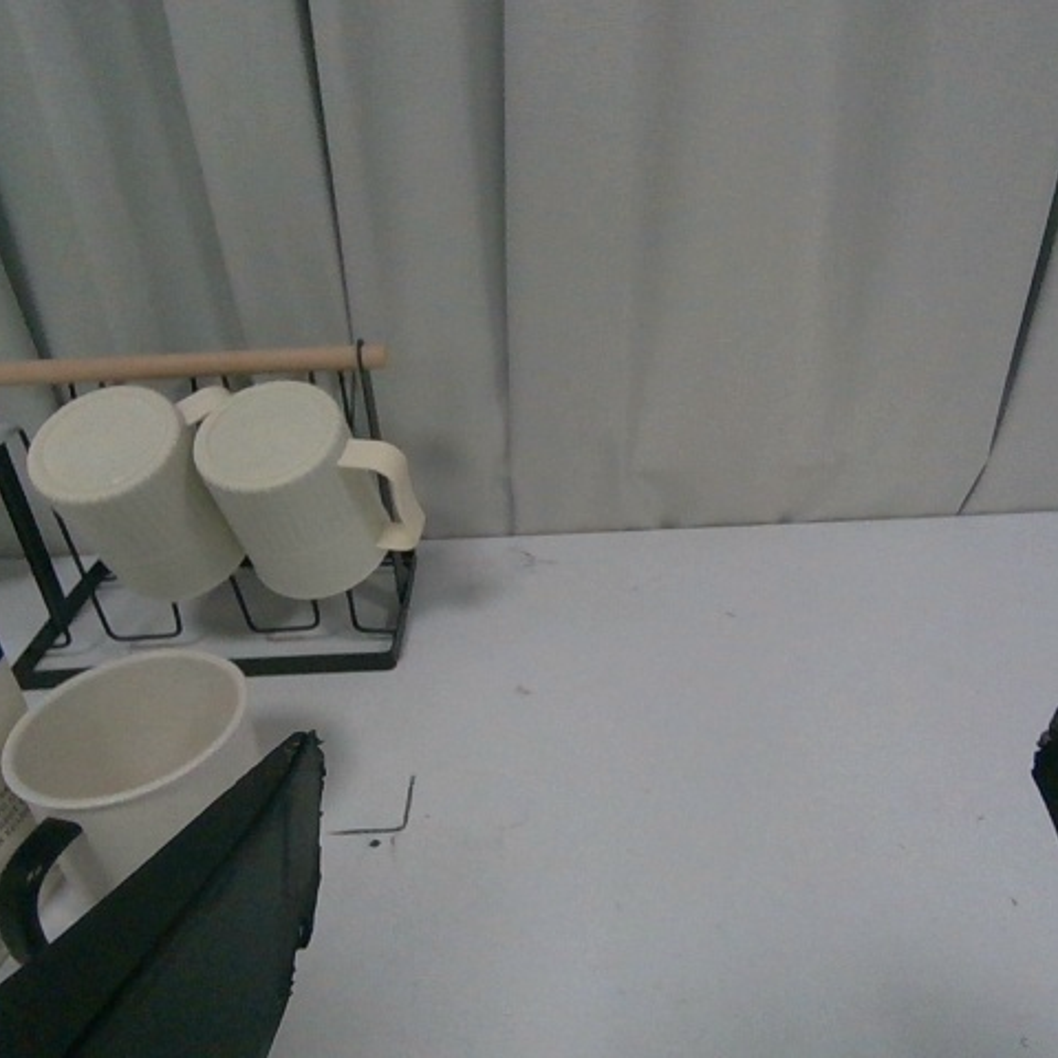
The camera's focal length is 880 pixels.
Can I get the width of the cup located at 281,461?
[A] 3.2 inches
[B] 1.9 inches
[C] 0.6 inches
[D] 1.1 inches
A
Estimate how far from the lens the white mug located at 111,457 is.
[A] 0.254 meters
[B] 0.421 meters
B
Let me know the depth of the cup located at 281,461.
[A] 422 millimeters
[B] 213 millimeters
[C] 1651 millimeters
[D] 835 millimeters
A
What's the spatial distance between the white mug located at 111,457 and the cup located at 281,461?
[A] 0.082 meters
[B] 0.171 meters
A
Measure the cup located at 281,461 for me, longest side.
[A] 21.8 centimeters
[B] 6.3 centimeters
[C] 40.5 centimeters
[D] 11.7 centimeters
D
